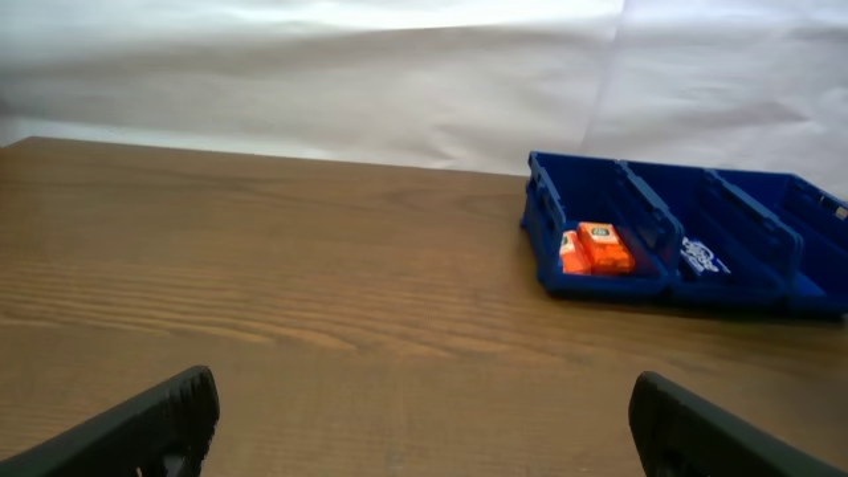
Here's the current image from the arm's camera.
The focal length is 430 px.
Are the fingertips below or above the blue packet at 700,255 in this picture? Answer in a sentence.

In the picture, the fingertips are below the blue packet at 700,255.

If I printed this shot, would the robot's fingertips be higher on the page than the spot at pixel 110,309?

No.

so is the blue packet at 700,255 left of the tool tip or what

No.

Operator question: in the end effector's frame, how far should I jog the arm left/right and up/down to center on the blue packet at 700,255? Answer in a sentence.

The in-plane displacement from the gripper axis to the blue packet at 700,255 amounts to 25.9 cm to the right and 12.6 cm down.

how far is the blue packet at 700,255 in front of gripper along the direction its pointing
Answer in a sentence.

Moving straight along its axis, the tool tip reaches the level of the blue packet at 700,255 after 31.3 cm.

